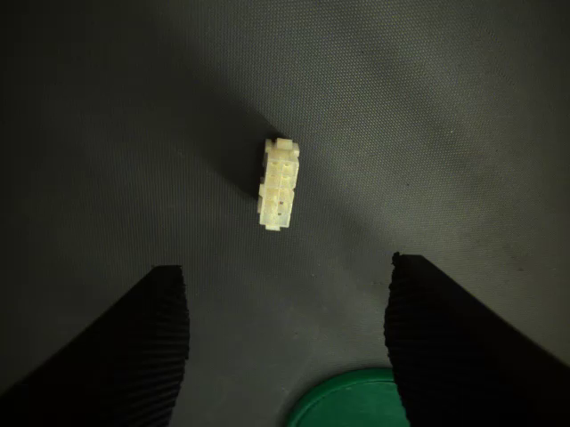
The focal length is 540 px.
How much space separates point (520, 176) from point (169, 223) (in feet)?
0.458

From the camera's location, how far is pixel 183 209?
20.7 cm

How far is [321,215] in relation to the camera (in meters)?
0.215

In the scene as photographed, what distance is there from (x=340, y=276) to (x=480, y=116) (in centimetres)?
8.3

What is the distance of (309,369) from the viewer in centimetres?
24.2

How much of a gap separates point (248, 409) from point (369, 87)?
0.495ft

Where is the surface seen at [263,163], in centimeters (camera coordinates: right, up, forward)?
(-0.9, 1.9, 20.0)

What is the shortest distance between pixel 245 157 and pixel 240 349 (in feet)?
0.281

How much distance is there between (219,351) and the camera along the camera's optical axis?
0.233m

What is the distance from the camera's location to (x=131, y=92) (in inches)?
7.46

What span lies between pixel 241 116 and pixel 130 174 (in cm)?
4.7

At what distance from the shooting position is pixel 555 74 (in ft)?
0.666

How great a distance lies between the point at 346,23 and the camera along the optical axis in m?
0.189

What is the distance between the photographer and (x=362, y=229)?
219 millimetres

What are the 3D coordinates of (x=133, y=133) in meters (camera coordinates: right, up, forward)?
(-0.055, 0.029, 0.195)

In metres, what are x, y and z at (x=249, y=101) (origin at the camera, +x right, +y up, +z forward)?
(-0.013, 0.041, 0.195)

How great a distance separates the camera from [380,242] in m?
0.221

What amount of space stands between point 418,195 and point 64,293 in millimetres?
145
